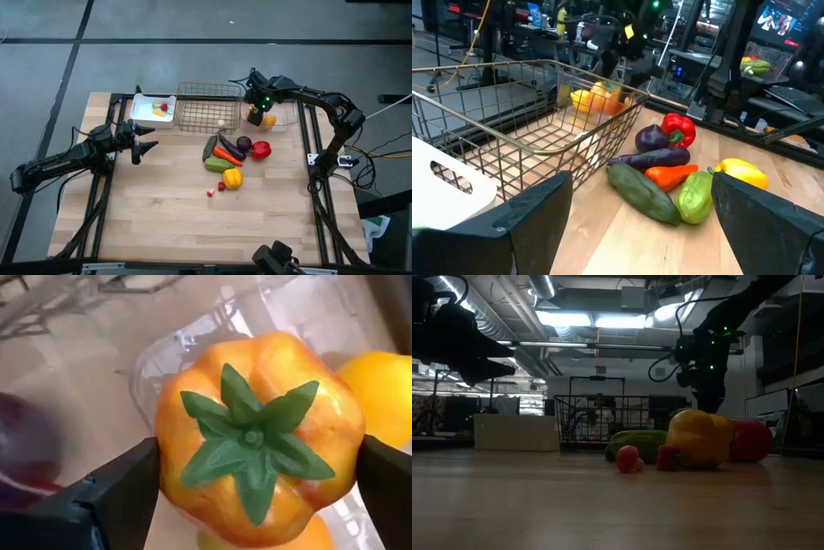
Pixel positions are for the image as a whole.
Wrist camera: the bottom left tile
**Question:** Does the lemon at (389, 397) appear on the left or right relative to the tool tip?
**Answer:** right

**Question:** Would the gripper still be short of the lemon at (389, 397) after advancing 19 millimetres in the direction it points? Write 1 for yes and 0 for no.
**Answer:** 1

